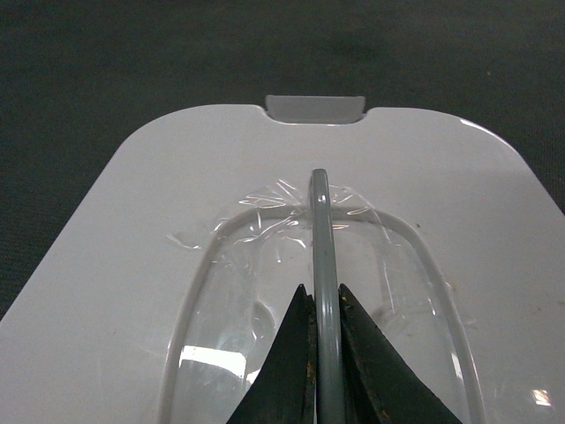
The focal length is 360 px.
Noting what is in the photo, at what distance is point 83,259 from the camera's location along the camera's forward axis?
14.4 centimetres

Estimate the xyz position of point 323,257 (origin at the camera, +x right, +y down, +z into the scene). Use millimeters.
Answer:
(9, 10, 94)

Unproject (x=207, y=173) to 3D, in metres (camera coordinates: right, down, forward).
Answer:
(-0.041, -0.024, 0.181)

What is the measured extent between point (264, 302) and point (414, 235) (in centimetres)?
6.9

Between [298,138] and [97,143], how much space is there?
141 millimetres

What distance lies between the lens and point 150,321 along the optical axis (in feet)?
0.412

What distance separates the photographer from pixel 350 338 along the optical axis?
7.4 centimetres

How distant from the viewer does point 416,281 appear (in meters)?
0.137

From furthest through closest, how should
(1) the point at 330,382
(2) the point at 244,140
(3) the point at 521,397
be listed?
1. (2) the point at 244,140
2. (3) the point at 521,397
3. (1) the point at 330,382

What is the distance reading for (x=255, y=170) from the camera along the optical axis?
183 mm

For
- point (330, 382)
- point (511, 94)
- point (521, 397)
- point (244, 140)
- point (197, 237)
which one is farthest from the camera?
point (511, 94)

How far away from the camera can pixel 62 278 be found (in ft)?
0.453

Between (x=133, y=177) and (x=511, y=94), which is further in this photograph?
(x=511, y=94)

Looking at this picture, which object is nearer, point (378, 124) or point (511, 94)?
point (378, 124)

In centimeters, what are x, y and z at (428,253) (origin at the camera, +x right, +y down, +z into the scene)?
(5.6, 1.3, 14.4)

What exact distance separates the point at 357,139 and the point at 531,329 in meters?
0.124

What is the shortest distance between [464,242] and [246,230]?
0.302 feet

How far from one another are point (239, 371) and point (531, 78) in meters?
0.317

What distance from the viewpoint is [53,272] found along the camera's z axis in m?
0.140

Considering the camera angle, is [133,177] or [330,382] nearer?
[330,382]

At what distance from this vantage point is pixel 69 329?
124mm

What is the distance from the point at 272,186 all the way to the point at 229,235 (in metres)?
0.036

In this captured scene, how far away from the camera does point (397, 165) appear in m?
0.185
